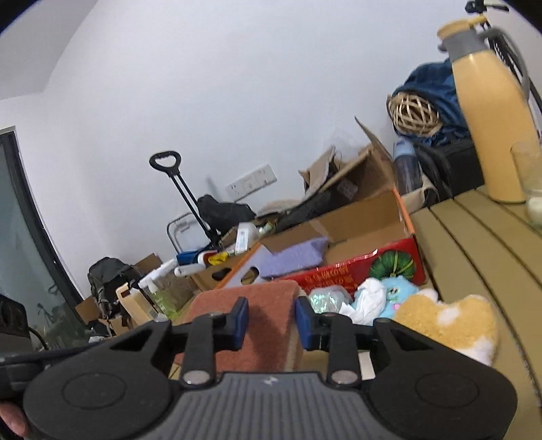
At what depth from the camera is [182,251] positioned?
1.481 m

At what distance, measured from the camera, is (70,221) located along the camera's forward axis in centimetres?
154.2

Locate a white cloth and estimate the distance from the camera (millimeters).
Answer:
[368,298], 232 millimeters

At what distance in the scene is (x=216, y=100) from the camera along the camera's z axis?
3.400ft

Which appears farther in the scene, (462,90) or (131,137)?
(131,137)

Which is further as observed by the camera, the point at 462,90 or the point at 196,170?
the point at 196,170

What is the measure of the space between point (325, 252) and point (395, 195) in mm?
184

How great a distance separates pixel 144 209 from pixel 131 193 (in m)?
0.146

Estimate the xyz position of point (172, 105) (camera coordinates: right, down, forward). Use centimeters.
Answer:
(-51.8, -73.2, 110.0)

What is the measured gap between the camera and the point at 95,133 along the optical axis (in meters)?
1.313

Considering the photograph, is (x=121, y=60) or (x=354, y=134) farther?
(x=121, y=60)

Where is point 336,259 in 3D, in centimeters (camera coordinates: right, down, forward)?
(12.2, 2.7, 46.4)

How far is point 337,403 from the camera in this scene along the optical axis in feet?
0.149

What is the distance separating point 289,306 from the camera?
13.8 centimetres

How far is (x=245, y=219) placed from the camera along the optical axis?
3.285ft

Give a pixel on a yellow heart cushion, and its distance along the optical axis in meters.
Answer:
(451, 322), 0.142 meters

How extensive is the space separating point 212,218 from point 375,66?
0.946 m

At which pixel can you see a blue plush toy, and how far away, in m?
(400, 288), 0.236 m

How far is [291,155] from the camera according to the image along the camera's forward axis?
3.463 ft

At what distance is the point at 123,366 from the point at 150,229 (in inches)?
63.74
